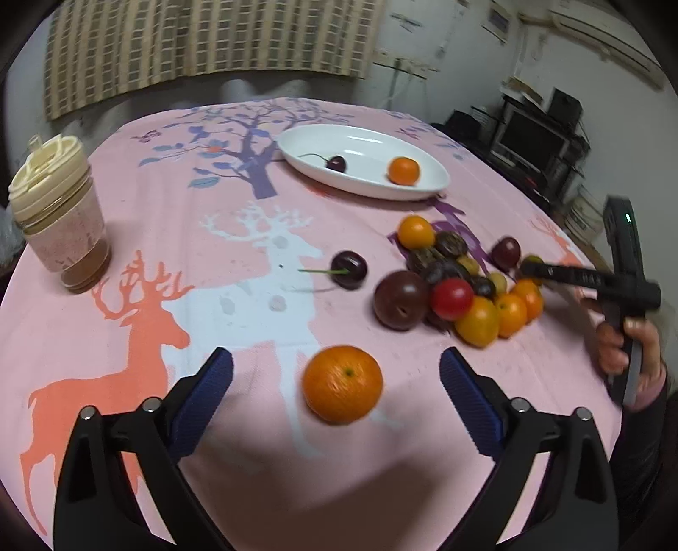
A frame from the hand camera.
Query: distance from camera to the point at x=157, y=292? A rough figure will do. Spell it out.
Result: Sixteen centimetres.
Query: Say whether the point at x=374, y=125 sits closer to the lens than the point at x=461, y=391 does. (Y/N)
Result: N.
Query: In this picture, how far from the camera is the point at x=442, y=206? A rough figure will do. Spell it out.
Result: Thirty-three centimetres.
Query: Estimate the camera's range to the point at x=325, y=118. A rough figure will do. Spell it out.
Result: Fifty-four centimetres.
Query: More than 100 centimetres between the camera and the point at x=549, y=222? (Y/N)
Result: N.
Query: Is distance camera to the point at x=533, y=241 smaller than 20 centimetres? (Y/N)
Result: N.
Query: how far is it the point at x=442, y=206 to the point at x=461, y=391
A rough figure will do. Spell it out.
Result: Thirty centimetres.
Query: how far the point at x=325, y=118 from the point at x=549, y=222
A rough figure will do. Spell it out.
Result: Fifty-six centimetres.
